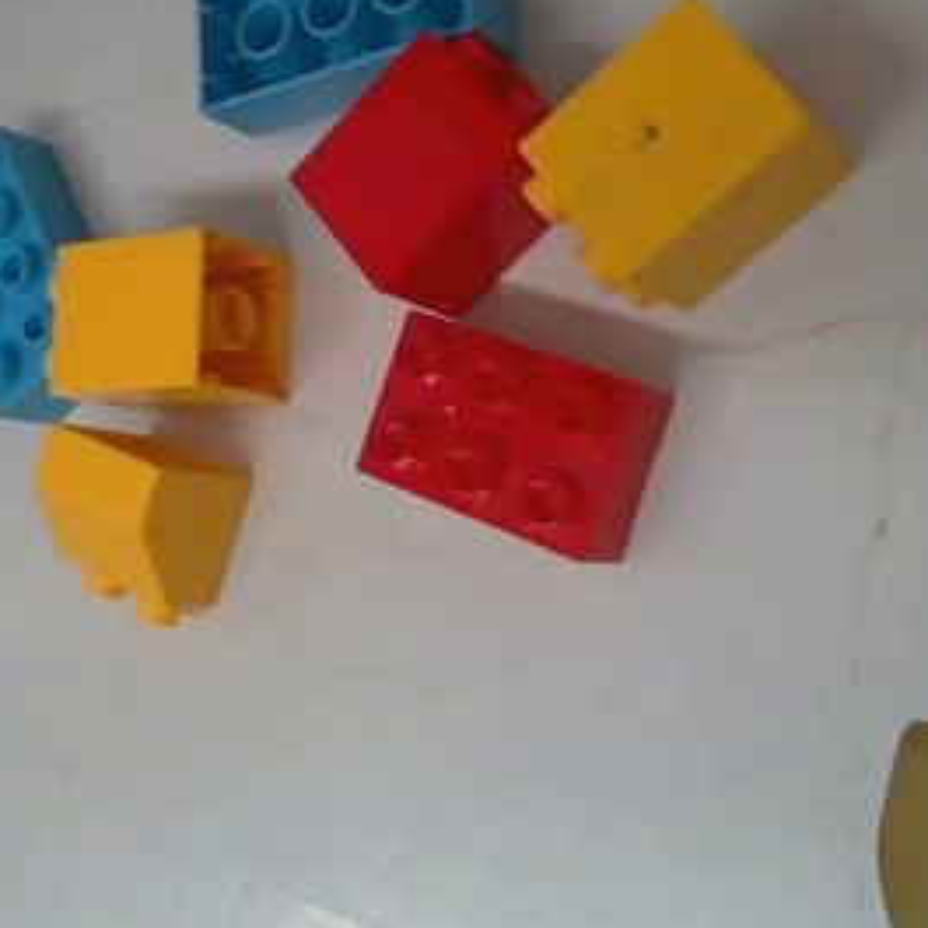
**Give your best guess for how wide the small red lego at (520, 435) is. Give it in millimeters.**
30

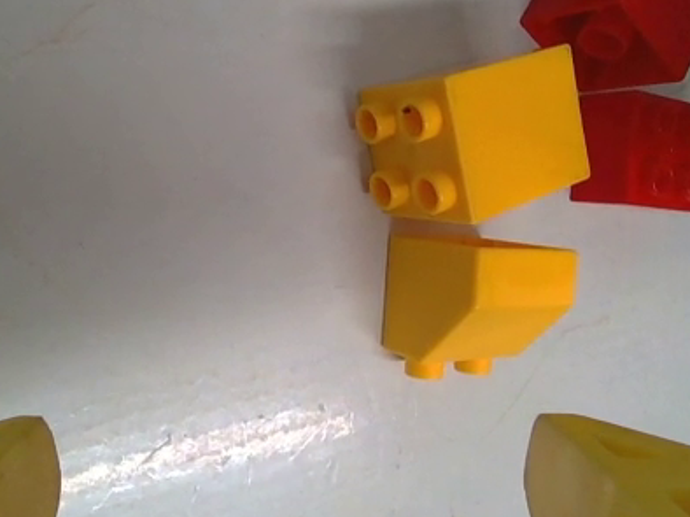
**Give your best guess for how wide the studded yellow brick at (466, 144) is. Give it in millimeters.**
31

